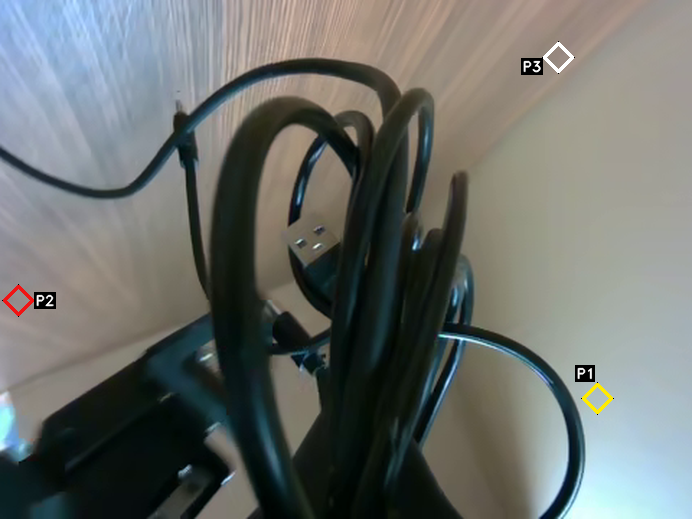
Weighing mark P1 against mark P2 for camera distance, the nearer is mark P2.
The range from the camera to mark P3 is 44.5 cm.
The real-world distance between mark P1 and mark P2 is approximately 71.0 cm.
